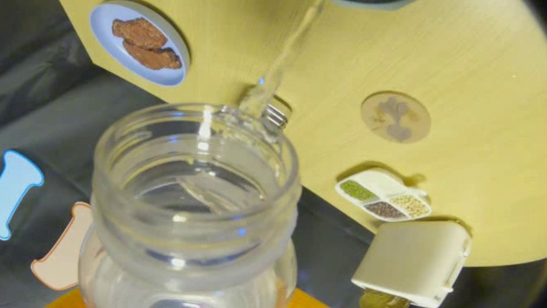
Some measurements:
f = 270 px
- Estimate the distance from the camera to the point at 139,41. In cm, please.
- 35 cm
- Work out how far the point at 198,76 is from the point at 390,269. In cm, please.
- 49 cm
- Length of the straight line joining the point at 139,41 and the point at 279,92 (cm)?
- 23 cm
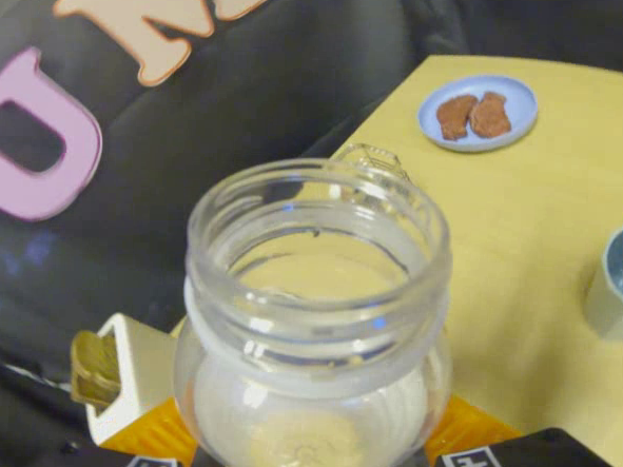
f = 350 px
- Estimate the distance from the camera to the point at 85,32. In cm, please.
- 39 cm
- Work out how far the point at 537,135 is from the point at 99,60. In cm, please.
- 69 cm
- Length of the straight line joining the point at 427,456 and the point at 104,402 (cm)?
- 37 cm
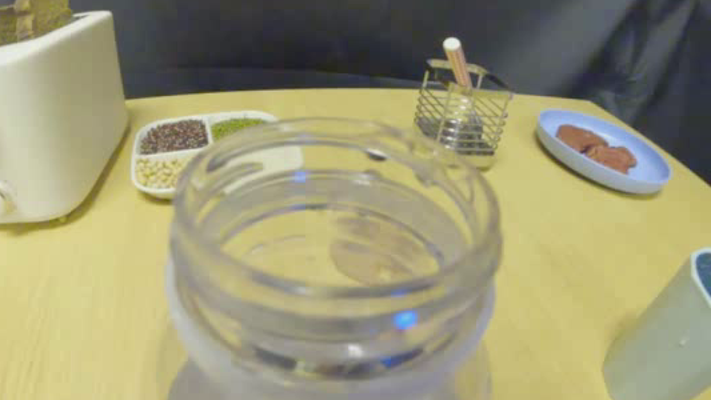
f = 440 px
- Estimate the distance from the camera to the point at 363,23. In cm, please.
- 66 cm
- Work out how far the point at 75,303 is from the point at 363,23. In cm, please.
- 62 cm
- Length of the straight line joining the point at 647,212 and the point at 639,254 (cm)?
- 10 cm
